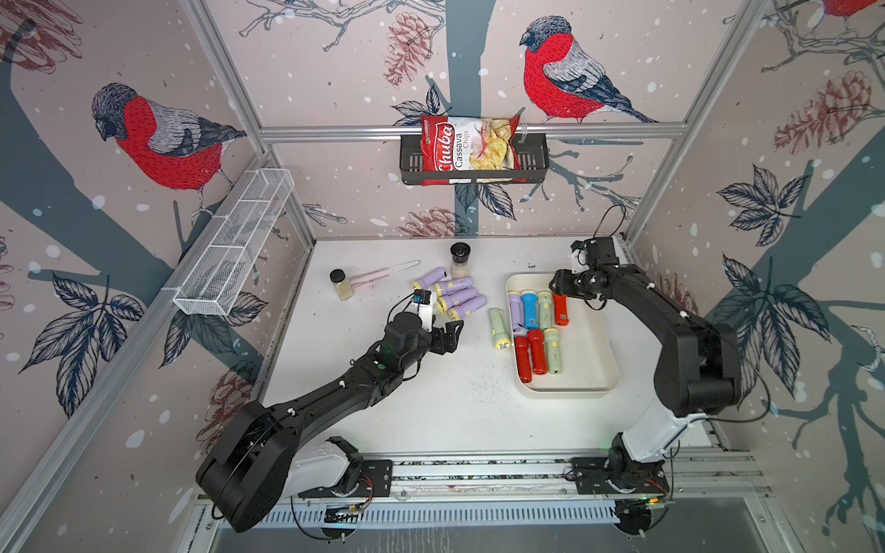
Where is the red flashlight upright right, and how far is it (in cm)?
(522, 344), 91.8 cm
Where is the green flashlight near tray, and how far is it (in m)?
(500, 327), 0.965 m
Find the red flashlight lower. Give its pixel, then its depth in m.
(536, 336), 0.944 m
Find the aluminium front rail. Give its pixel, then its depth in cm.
(528, 477), 75.7 cm
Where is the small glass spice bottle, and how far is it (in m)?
(338, 276), 0.985 m
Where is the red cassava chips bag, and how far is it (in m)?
(448, 143), 0.886 m
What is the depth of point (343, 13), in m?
0.770
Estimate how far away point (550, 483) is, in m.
0.740
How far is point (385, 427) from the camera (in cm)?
82.8
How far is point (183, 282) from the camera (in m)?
0.655
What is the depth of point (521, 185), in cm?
113.3
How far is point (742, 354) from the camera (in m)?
0.787
